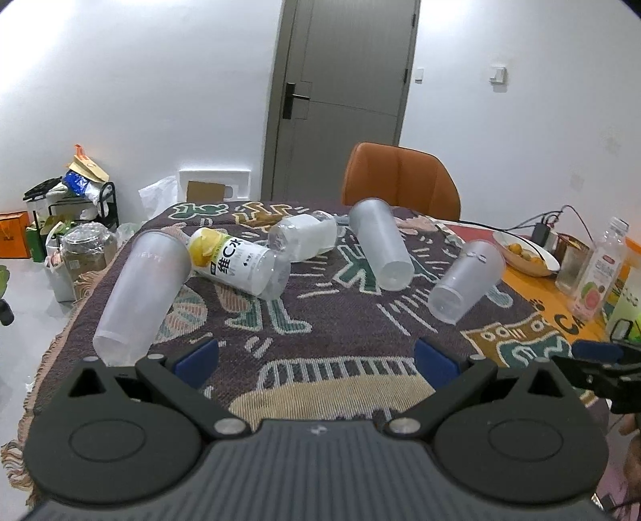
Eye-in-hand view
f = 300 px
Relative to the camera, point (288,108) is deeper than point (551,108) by 0.885 metres.
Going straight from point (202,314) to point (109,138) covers 1.796 metres.
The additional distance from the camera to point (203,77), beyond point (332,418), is 1.148 metres.
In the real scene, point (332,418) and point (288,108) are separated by 1.755 metres, point to point.
